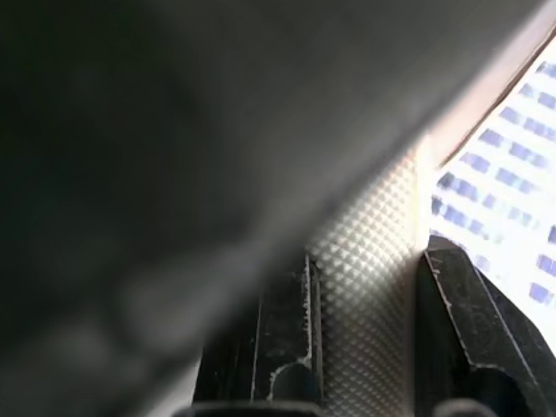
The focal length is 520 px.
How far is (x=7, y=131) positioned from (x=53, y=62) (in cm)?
1.7

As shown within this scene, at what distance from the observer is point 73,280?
109 millimetres

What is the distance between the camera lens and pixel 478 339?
2.56 inches

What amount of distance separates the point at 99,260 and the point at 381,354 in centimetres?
6.1

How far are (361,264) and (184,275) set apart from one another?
0.128 feet

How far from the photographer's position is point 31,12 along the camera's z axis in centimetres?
11.1

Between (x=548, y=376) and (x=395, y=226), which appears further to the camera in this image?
(x=395, y=226)

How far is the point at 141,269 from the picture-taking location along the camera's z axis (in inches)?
4.27

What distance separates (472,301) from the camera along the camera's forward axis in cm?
7.1

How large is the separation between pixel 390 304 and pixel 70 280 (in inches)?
2.58

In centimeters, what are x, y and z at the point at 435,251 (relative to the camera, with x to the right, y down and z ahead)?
(2.5, 0.7, 8.3)

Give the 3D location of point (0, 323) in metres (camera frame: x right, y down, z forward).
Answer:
(-0.054, 0.023, 0.105)

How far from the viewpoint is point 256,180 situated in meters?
0.113

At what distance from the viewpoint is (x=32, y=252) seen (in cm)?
10.8

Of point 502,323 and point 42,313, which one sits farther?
point 42,313

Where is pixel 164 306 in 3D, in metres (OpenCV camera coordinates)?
(-0.023, 0.020, 0.107)

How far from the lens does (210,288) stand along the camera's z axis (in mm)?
105

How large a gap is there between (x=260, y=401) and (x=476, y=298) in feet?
0.109

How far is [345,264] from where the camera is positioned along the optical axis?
84mm

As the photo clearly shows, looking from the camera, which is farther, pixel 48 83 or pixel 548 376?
pixel 48 83

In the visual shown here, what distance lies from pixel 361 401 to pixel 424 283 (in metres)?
0.022
